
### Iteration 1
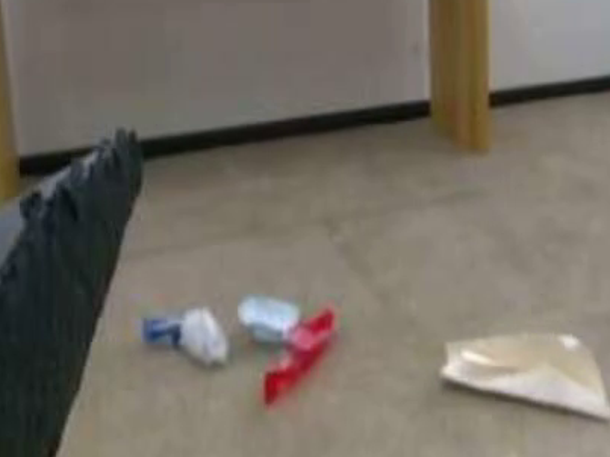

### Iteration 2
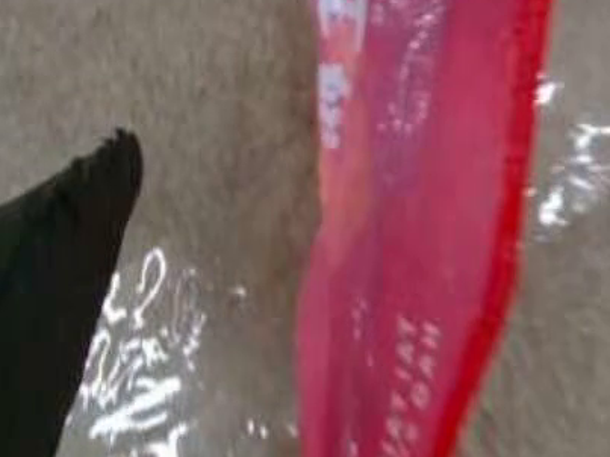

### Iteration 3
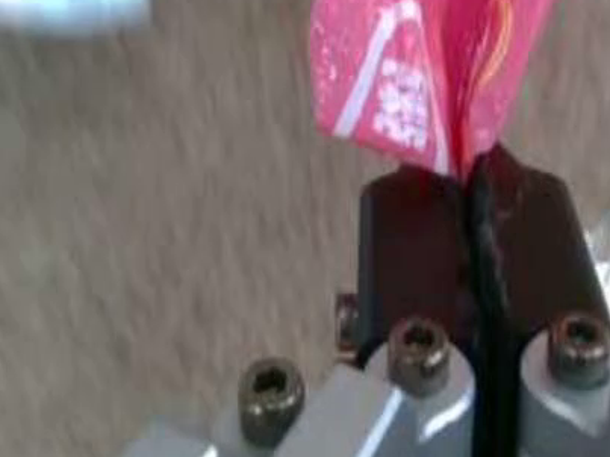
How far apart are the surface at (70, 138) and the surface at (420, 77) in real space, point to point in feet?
About 0.2 feet apart.
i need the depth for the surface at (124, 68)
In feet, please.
0.5 feet or so.
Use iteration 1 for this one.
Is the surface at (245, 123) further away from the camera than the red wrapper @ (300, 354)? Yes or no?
yes
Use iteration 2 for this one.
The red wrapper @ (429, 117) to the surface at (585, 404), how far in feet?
The distance is about 0.2 feet.
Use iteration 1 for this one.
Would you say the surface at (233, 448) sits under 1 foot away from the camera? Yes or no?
no
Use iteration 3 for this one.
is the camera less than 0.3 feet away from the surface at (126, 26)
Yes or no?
no
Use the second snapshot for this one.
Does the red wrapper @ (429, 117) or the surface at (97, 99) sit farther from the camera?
That would be the surface at (97, 99).
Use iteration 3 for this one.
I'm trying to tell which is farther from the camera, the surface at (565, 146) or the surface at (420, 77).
It would be the surface at (565, 146).
